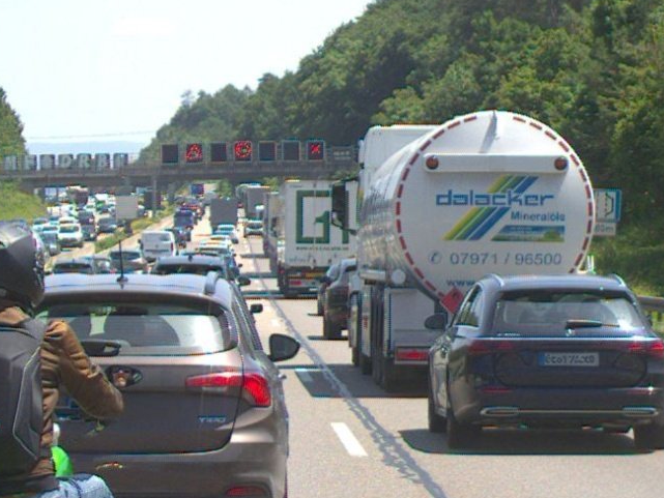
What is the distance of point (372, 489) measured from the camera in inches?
958

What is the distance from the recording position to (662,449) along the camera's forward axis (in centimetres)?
2923

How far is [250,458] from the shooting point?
17.7 metres

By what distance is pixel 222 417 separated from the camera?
17746 millimetres

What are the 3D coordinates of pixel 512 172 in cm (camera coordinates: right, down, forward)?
(210, -90, 4157)

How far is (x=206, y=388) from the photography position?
1769cm

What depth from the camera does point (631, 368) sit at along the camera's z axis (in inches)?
1131

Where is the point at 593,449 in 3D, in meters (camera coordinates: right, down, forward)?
(2.15, 1.64, 29.21)

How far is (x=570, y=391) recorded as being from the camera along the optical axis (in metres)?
28.6

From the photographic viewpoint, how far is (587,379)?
28.8 meters

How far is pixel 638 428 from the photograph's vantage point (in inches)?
1172
